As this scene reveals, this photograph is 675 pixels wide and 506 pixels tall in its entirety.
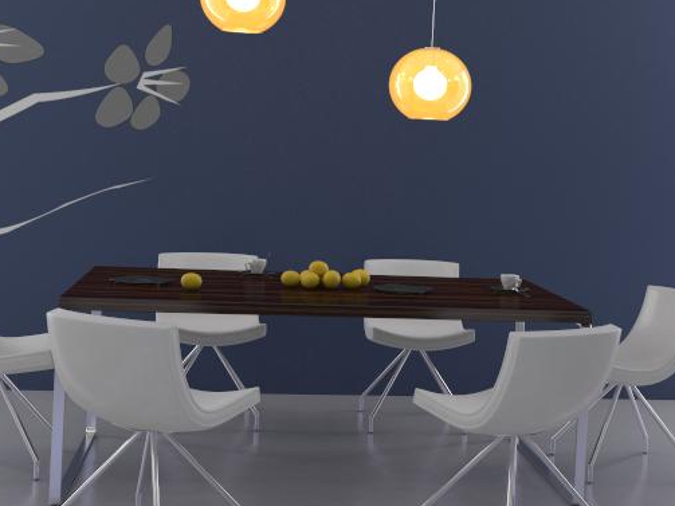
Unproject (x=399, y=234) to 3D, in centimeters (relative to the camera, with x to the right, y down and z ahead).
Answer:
(35, -11, 670)

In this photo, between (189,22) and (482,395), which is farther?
(189,22)

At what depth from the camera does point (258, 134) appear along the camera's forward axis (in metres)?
6.59

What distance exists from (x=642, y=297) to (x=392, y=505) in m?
2.73

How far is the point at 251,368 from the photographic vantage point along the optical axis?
22.0 ft

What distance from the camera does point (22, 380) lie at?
661 cm

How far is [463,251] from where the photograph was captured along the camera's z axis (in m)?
6.74

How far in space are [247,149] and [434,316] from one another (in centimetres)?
229

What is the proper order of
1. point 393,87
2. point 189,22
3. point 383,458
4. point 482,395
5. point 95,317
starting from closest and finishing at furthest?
point 95,317 < point 482,395 < point 393,87 < point 383,458 < point 189,22

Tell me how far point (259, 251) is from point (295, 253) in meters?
0.20

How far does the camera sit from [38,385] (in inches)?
261

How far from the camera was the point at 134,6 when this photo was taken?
647cm

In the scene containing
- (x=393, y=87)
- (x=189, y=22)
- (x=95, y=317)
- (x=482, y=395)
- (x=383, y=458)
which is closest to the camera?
(x=95, y=317)

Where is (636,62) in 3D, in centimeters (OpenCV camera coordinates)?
(173, -110, 673)

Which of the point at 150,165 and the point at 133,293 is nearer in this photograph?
the point at 133,293

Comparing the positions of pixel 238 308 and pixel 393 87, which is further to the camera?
pixel 393 87

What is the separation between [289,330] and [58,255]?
131cm

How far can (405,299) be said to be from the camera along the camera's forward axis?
483cm

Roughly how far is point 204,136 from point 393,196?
3.60 ft

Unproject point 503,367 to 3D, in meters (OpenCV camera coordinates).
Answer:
(0.56, 0.38, 3.99)

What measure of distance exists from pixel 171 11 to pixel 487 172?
1.97 meters

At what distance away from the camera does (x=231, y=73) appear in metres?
6.55

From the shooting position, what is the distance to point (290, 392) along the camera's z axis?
6.73m
